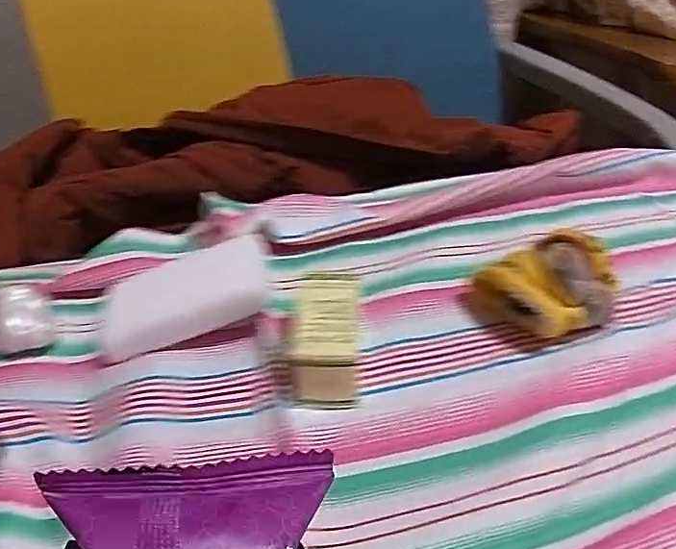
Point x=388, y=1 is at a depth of 0.914 m.
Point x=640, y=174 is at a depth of 0.458 m.
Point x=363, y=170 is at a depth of 0.539 m.
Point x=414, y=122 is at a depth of 0.576 m.
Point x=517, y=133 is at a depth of 0.593 m.
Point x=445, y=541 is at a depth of 0.207 m.
